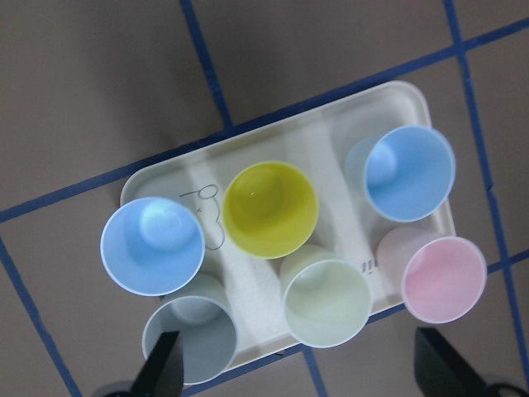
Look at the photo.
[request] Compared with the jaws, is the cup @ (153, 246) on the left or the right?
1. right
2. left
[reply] 2.
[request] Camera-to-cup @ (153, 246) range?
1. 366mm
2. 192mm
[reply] 1.
